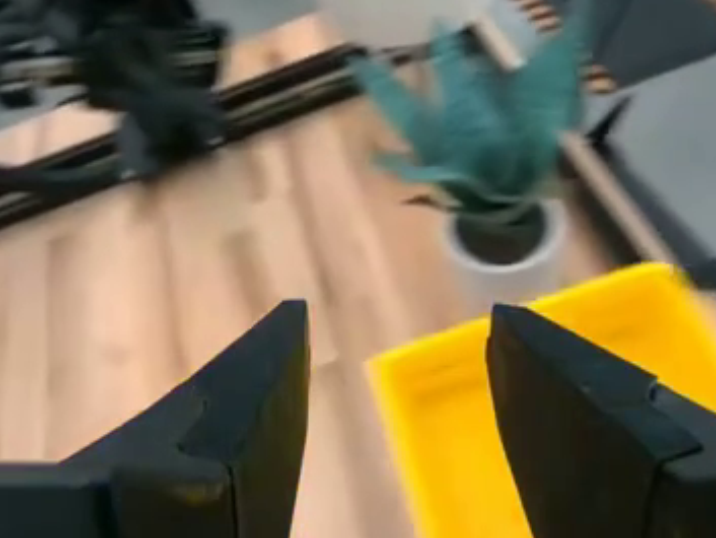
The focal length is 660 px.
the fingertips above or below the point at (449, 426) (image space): above
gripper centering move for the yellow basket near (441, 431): right by 2 in, down by 8 in
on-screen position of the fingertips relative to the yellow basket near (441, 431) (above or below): above
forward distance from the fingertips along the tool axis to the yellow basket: 8 in
